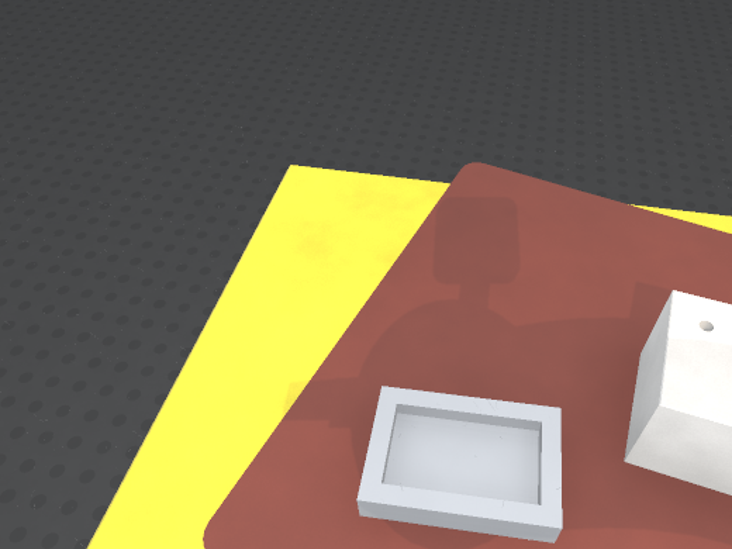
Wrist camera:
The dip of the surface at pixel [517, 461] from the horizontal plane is 0°.
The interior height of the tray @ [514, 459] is 8 mm.
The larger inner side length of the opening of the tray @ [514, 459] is 63 mm.
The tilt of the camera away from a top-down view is 44°.
